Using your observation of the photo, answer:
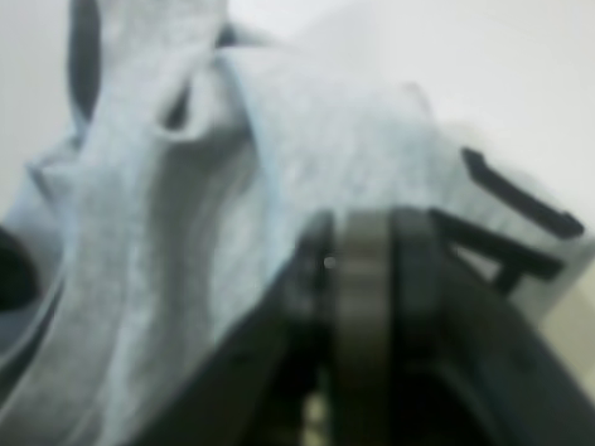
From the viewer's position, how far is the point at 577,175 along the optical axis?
0.650 feet

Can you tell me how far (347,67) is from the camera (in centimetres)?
26.3

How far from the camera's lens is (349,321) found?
0.293 ft

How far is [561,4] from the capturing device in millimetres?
220

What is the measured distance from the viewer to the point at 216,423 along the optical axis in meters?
0.073

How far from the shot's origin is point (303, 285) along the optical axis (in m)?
0.097

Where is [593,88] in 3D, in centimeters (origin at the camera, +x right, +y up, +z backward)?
(8.9, 4.0, -20.5)

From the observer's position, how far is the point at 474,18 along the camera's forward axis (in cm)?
23.7

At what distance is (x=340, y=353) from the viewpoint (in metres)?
0.089

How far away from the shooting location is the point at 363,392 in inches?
3.50
